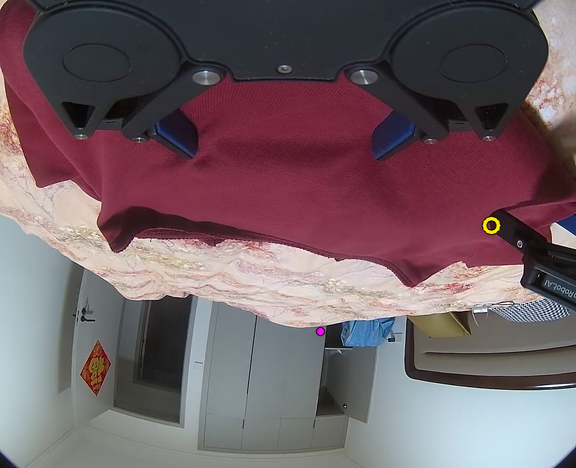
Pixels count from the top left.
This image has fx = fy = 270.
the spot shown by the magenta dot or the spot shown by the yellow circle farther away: The spot shown by the magenta dot
